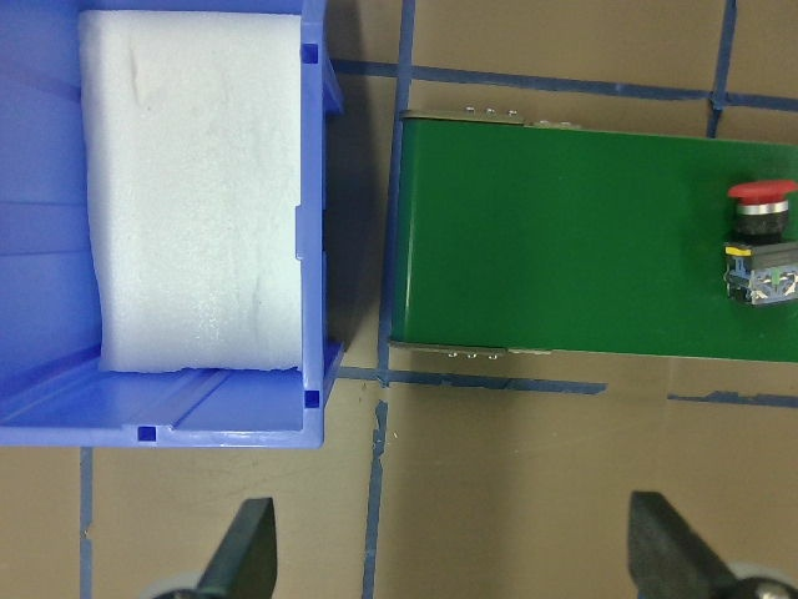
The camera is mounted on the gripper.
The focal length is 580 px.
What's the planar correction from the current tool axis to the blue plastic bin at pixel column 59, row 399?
Shift 0.239 m left and 0.031 m down.

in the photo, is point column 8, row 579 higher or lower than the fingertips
Point column 8, row 579 is lower in the photo.

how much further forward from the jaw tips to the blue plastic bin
Around 0.214 m forward.

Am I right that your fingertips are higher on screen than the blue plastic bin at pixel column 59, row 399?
No.

